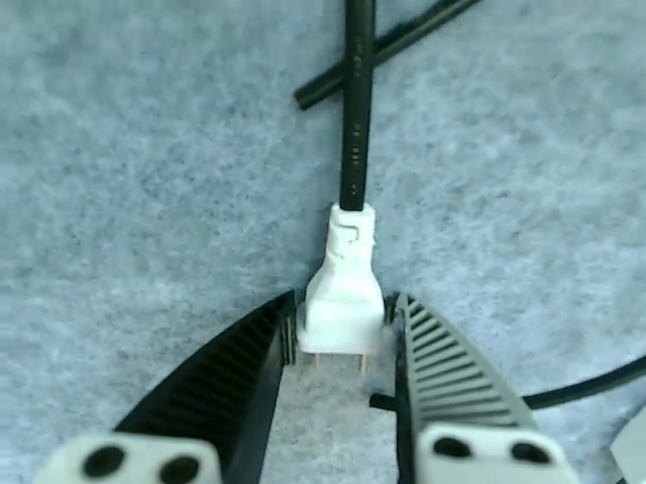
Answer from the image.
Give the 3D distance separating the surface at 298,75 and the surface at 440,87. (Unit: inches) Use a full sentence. Going straight from the surface at 298,75 to the surface at 440,87 covers 1.1 inches.
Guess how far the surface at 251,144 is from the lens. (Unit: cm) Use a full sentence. The surface at 251,144 sits 9.8 centimeters from the camera.
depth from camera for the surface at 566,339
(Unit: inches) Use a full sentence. The camera is separated from the surface at 566,339 by 5.2 inches.
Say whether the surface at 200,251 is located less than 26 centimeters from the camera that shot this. Yep.
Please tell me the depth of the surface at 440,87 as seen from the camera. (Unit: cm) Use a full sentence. The z-distance from the camera to the surface at 440,87 is 9.1 centimeters.
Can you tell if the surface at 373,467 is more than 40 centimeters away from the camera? Nope.
